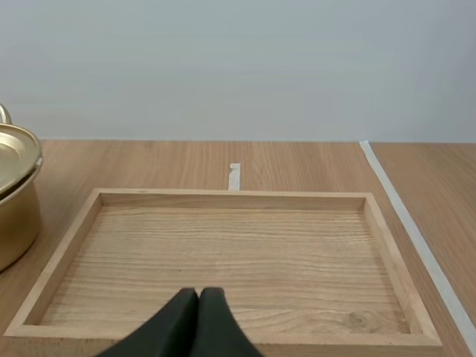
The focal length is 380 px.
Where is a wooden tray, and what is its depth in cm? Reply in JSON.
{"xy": [310, 267], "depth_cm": 28.9}
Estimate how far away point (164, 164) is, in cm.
43.3
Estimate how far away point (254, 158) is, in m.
0.444
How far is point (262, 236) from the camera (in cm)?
31.9
